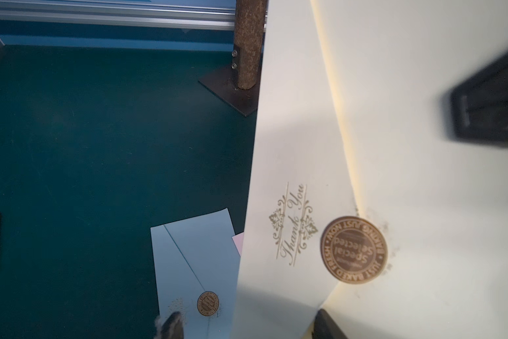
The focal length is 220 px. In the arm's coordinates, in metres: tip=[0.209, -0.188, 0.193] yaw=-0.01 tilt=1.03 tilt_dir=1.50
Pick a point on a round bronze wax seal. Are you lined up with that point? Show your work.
Round bronze wax seal: at (207, 301)
Spot straight below the gripper: (231, 328)
Error right in the image ≈ -0.029 m
Error up in the image ≈ 0.026 m
Image right, in the arm's axes = (cos(yaw), sin(yaw)) = (cos(-0.01), sin(-0.01)) = (1.000, -0.010)
Image up, in the arm's axes = (-sin(yaw), cos(yaw)) = (0.010, 1.000)
Move = error right * image right + error up * image up = -0.029 * (1.000, -0.010) + 0.026 * (0.010, 1.000) = (-0.029, 0.026) m
Goal = tip + move = (0.209, -0.188) + (-0.029, 0.026) = (0.180, -0.162) m
Distance to move = sqrt((-0.029)^2 + 0.026^2) = 0.039 m
Lined up (within 0.02 m)? 0.039 >= 0.02, so no
